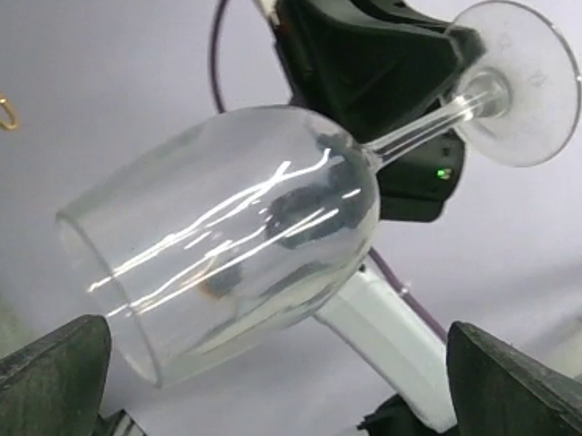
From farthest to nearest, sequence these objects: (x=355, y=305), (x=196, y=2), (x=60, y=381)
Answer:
(x=196, y=2), (x=355, y=305), (x=60, y=381)

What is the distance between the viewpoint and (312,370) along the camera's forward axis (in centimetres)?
85.2

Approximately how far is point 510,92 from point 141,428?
0.77 metres

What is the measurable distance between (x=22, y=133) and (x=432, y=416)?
1.967 feet

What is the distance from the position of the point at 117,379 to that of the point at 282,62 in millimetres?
647

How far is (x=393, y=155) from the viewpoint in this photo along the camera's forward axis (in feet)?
1.05

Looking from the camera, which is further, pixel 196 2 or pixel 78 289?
pixel 78 289

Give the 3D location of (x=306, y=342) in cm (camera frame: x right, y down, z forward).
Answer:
(2.0, 17.0, 84.1)

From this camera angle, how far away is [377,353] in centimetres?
47.8

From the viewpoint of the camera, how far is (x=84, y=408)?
0.417 feet

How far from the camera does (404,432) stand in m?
0.51

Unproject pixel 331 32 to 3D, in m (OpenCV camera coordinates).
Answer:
(0.020, -0.091, 0.310)

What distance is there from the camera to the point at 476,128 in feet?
0.93

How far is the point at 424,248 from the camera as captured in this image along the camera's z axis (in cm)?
86.4

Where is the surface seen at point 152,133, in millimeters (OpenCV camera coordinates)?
(-173, -105, 777)

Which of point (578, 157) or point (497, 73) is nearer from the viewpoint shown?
point (497, 73)

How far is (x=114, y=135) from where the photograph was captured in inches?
30.69

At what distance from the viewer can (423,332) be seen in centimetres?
48.4

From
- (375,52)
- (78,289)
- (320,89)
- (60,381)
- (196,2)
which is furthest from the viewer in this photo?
(78,289)

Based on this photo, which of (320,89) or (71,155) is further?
(71,155)

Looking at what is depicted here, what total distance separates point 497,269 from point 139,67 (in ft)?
1.82

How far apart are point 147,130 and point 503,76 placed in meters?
0.58
